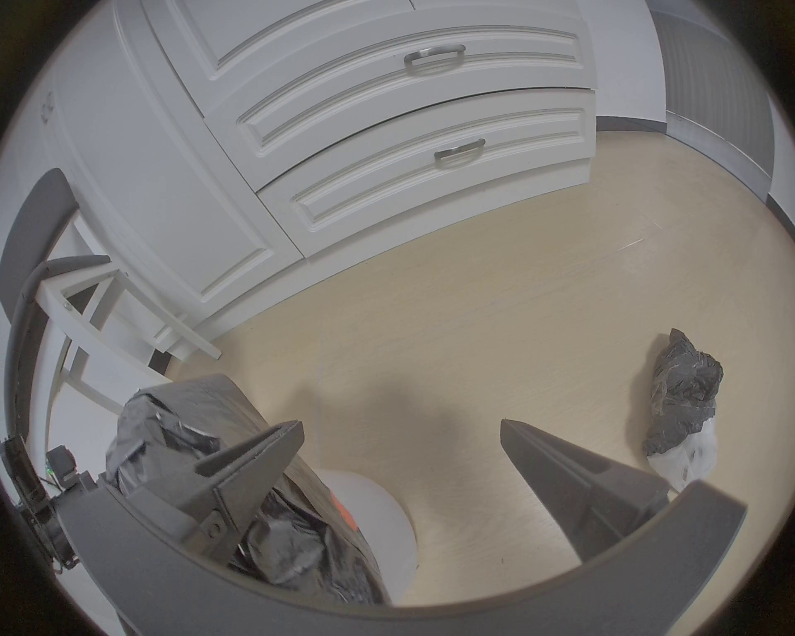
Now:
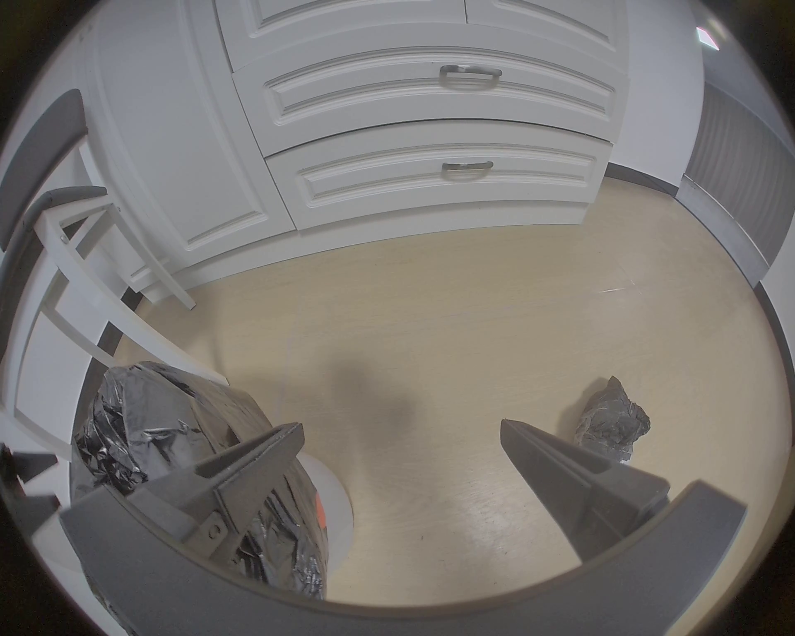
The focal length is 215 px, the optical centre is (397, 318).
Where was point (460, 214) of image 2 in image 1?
[466, 202]
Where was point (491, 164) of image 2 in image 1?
[483, 141]
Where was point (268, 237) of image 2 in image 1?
[279, 272]
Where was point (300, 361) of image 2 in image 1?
[334, 390]
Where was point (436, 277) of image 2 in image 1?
[458, 271]
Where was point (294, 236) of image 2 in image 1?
[304, 264]
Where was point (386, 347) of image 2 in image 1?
[423, 355]
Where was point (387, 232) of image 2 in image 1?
[396, 238]
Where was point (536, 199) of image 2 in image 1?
[538, 166]
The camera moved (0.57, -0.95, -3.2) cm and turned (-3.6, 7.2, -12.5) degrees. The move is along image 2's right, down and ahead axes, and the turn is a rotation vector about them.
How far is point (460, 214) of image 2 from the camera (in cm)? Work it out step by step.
Same point in image 1: (466, 202)
Lens distortion: too large to triangulate
Estimated depth ≈ 48.0 cm
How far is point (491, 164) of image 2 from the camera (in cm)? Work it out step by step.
Same point in image 1: (483, 141)
Lens distortion: too large to triangulate
Estimated depth ≈ 36.9 cm
